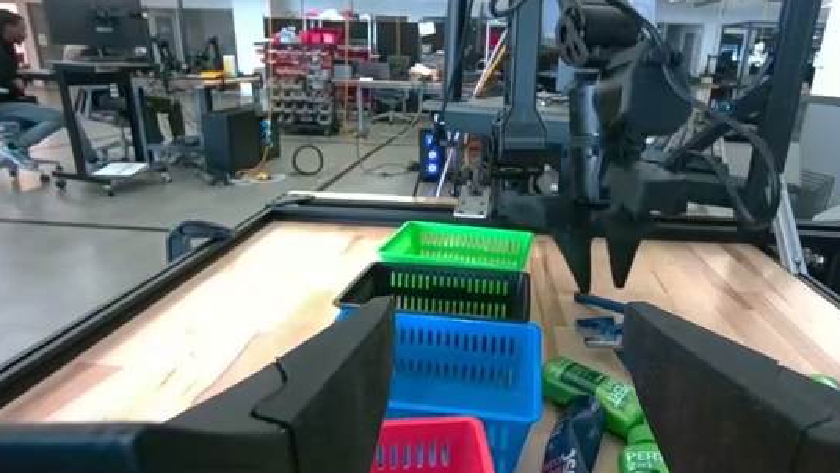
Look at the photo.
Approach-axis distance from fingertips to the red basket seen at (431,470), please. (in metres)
0.142 m
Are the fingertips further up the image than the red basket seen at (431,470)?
yes
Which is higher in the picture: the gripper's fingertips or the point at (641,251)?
the point at (641,251)
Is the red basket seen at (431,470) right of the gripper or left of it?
left
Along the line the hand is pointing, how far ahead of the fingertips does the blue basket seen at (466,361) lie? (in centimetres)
29.5 cm
